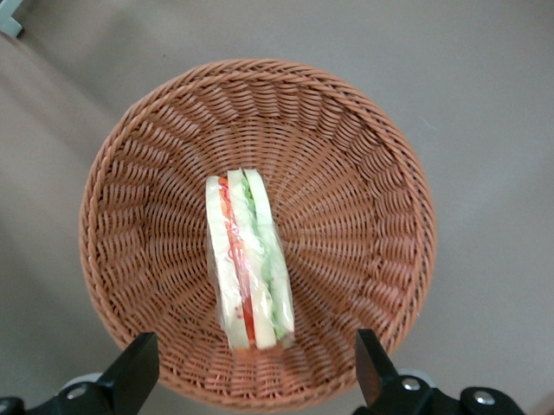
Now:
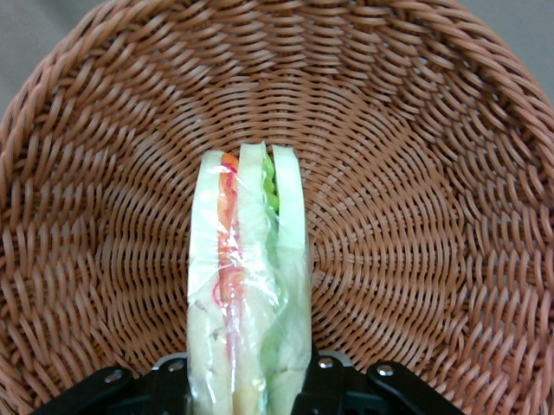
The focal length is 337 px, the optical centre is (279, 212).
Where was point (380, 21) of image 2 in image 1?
[295, 89]
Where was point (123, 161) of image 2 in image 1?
[153, 189]
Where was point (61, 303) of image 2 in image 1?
[132, 280]
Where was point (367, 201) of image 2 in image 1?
[307, 194]
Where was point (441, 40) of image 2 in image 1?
[331, 98]
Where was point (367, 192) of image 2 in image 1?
[306, 189]
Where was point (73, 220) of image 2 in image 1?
[130, 230]
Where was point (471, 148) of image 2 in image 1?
[366, 154]
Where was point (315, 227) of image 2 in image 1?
[277, 215]
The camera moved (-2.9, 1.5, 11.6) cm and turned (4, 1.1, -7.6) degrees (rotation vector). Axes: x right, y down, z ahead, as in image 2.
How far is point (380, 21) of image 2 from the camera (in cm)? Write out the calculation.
In image 1: (295, 89)
Lens distortion: small
Without the rotation = (295, 89) rotated by (-4, -1.1, 7.6) degrees = (302, 118)
Disparity in y = 118 - 21 = 97 px
Pixels from centre = 118 - 212 = -94 px
Depth = (focal length * move down - pixels from centre * move ahead) / disparity = (337 * 1.5 - (-94) * 11.6) / 97 = (505.5 - (-1090.4)) / 97 = 1595.9 / 97 = 16.5 cm
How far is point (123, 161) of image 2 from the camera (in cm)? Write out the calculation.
In image 1: (153, 189)
Lens distortion: small
Without the rotation = (153, 189) rotated by (-4, -1.1, 7.6) degrees = (149, 195)
Disparity in y = 195 - 161 = 34 px
Pixels from centre = 195 - 212 = -17 px
Depth = (focal length * move down - pixels from centre * move ahead) / disparity = (337 * 1.5 - (-17) * 11.6) / 34 = (505.5 - (-197.2)) / 34 = 702.7 / 34 = 20.7 cm
